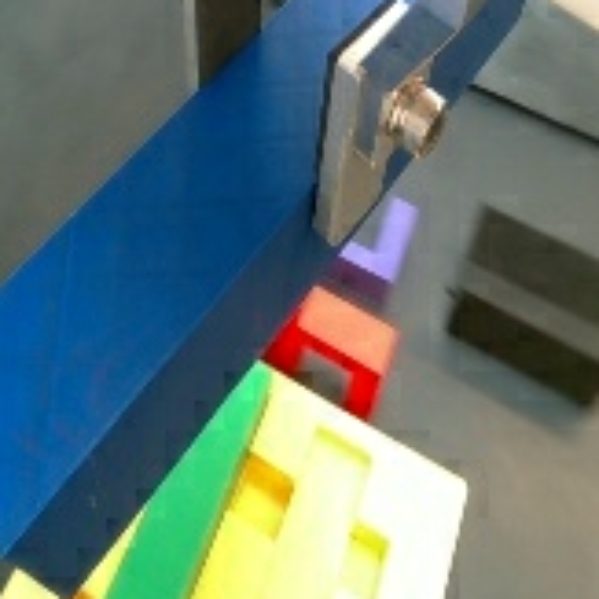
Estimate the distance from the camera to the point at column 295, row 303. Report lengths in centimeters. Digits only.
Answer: 16.9
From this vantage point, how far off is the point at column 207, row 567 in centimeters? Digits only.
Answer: 34.4
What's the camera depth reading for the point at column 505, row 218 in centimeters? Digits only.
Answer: 50.3
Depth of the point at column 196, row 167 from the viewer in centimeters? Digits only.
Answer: 14.8
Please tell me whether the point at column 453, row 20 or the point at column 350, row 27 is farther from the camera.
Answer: point at column 350, row 27
